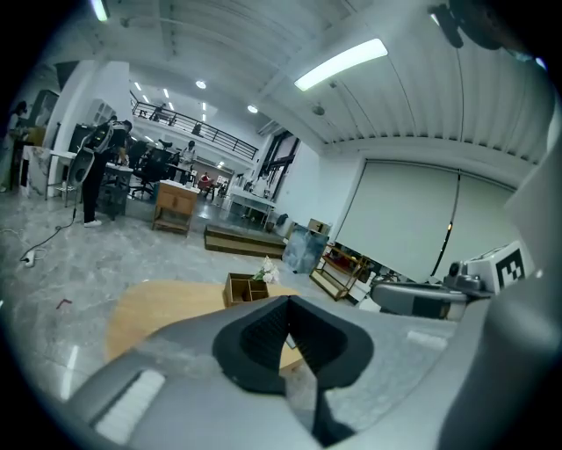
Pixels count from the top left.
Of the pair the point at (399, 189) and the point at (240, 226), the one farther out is the point at (240, 226).
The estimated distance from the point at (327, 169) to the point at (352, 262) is 1.9 m.
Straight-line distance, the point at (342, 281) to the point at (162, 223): 3.0 m.
